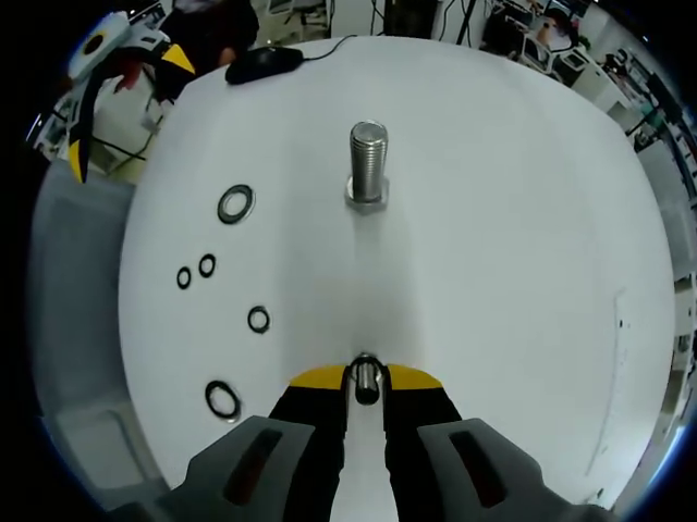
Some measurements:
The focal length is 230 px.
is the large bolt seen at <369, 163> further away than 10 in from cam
no

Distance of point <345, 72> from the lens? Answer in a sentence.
The depth is 7.8 in.

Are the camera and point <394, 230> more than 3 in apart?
yes

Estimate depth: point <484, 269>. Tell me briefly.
5.8 in.

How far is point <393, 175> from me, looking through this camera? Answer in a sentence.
Point <393, 175> sits about 6.4 in away.

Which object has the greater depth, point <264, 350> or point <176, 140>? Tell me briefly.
Point <176, 140>, I'd say.

